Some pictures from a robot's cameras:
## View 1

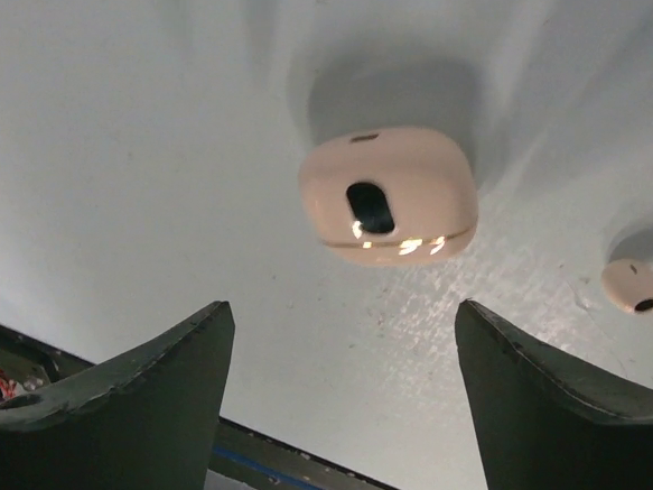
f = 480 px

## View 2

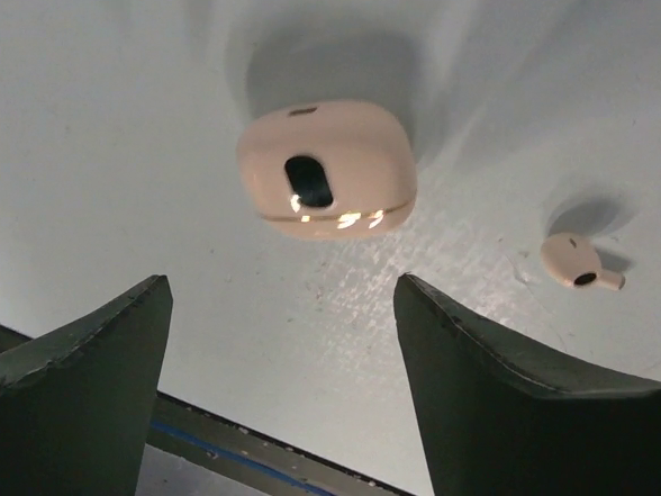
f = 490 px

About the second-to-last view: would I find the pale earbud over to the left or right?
Right.
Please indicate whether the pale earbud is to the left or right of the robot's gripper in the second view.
Right.
